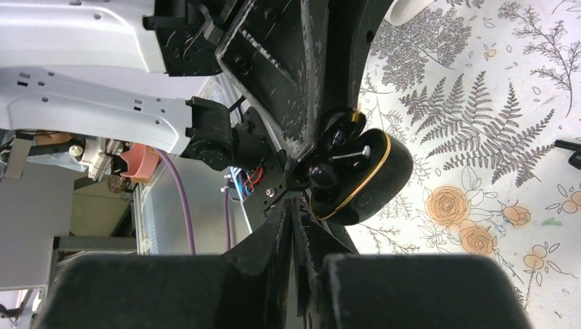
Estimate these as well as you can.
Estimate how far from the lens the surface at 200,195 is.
The surface at 200,195 sits about 0.640 m away.
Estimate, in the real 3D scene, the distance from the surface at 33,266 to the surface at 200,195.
1.885 m
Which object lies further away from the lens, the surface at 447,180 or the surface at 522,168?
The surface at 447,180 is more distant.
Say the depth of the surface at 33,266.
1.793 m or so.
